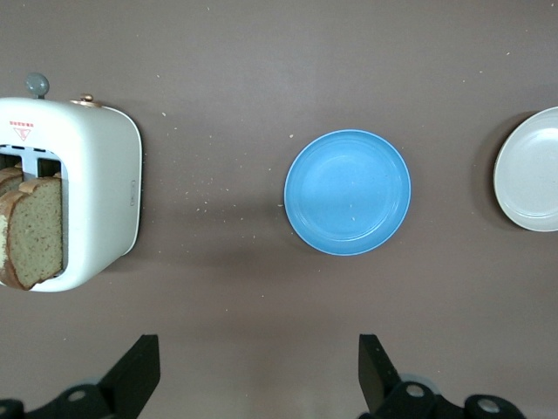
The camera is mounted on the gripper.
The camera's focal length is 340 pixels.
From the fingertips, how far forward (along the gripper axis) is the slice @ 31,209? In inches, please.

7 in

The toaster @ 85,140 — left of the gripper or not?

Yes

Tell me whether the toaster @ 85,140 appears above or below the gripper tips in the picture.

Above

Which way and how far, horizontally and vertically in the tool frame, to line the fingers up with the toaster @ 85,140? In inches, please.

8 in left and 5 in up

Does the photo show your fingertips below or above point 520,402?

Above

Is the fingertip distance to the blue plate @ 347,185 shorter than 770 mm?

Yes

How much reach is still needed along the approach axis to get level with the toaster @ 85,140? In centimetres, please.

22 cm

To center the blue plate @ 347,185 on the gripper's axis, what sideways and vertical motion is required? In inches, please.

5 in right and 3 in up

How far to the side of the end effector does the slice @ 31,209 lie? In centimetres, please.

24 cm left

